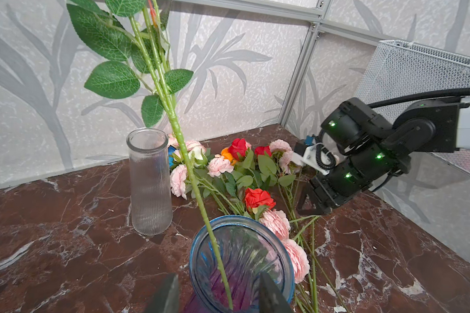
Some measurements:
Question: If I tell the robot to shift its gripper leftward in the camera frame, will that help it reach the pink bloom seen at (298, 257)?
(A) no
(B) yes
Answer: (A) no

Question: Should an alarm that triggers when the pink bloom is left of the gripper in the camera view stay silent?
(A) no
(B) yes
Answer: (B) yes

